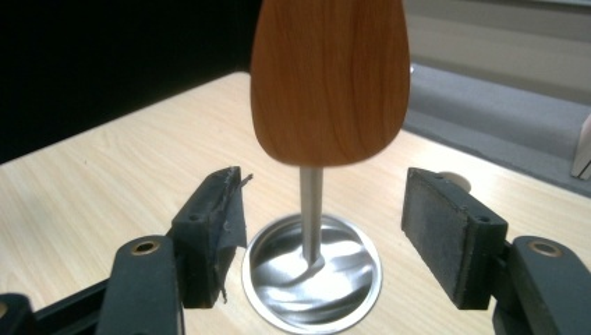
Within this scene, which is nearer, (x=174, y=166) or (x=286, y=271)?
(x=286, y=271)

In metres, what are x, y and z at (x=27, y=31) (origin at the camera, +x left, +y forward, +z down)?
(0.834, 0.939, -0.423)

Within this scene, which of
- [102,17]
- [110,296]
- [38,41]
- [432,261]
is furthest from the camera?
[102,17]

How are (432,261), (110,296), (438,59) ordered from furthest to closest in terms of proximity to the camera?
(438,59)
(432,261)
(110,296)

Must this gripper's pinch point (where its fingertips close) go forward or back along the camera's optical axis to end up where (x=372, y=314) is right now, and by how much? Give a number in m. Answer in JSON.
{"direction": "forward", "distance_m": 0.173}

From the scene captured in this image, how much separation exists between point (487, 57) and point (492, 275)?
4.196 feet

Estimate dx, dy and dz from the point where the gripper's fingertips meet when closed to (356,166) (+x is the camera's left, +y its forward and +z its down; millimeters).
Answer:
(-83, 346, -7)

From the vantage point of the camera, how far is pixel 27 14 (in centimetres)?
92.6

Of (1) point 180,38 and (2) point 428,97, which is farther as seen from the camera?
(2) point 428,97

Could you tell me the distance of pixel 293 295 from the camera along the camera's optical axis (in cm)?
29.7

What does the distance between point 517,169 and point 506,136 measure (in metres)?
0.249

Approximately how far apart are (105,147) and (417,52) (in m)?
1.172

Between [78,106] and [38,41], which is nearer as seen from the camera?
[38,41]

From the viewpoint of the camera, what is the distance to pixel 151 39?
1.216 meters

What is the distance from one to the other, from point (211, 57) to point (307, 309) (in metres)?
1.382

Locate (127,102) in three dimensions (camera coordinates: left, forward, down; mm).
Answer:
(693, 1248, -267)

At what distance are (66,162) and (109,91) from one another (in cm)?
84.8

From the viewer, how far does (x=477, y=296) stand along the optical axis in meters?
0.073

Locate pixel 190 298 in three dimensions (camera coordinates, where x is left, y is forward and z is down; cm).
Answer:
(2.5, 7.3, 3.2)

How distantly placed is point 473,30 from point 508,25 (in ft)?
0.336

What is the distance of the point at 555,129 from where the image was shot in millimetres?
1346

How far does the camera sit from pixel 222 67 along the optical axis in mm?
1495

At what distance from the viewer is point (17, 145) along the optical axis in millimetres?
1032

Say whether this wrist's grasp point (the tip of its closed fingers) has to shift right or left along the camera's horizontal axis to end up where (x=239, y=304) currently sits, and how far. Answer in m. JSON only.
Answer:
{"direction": "left", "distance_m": 0.063}

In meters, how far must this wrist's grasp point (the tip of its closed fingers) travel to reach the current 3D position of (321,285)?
0.223

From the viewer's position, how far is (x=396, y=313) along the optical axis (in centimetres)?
28.6

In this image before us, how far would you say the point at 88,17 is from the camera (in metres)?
1.034
